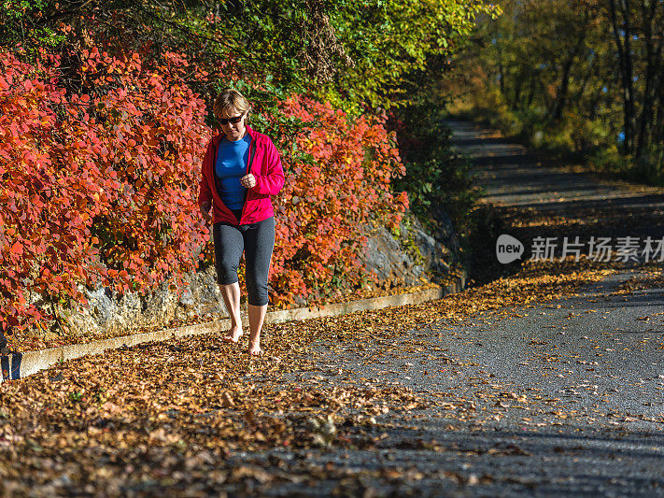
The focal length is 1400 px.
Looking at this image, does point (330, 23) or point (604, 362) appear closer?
point (604, 362)

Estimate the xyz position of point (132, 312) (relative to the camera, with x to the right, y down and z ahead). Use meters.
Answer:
(-1.83, 0.58, 12.79)

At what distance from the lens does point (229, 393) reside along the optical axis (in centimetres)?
880

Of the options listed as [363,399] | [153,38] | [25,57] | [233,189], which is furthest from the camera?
[153,38]

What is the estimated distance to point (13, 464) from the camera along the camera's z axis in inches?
222

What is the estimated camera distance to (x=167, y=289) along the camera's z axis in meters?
13.5

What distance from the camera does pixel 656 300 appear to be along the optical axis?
680 inches

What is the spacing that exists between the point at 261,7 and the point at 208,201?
25.0ft

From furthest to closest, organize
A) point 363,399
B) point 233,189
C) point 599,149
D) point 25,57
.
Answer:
point 599,149
point 25,57
point 233,189
point 363,399

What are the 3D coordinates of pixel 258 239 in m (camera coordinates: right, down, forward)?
(-0.56, -0.07, 10.66)

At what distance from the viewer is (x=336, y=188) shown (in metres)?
16.3

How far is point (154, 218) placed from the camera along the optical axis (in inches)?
486

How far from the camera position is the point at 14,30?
14198mm

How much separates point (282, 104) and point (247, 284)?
4936 mm

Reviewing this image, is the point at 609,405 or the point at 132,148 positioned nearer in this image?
the point at 609,405

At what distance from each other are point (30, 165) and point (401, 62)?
482 inches

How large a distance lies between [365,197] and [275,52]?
6.98 ft

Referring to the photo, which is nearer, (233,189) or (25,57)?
(233,189)

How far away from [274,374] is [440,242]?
14.1 metres

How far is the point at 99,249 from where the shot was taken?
1186cm

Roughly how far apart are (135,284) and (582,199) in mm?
27072

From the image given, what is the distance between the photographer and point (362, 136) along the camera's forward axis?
17.3 meters

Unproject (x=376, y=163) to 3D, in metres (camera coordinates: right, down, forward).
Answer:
(0.59, -1.12, 18.28)
